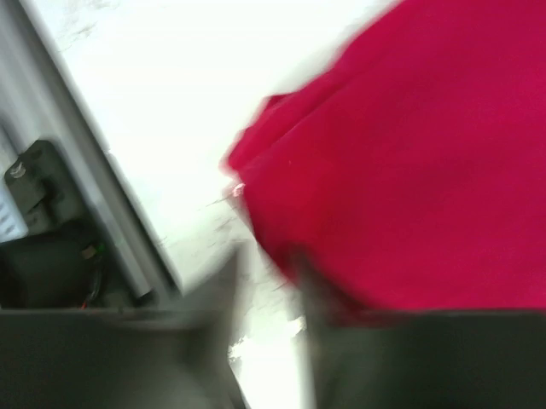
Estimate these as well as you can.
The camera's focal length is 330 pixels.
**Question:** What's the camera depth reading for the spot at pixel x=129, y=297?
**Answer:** I'd say 25.1 cm.

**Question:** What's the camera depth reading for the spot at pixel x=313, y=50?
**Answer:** I'd say 18.6 cm.

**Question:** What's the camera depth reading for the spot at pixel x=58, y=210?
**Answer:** I'd say 26.2 cm.

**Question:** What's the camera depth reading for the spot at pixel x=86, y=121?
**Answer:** I'd say 25.4 cm.

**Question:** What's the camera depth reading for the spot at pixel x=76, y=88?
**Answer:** I'd say 25.4 cm.

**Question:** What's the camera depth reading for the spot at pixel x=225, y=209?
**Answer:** I'd say 22.0 cm.

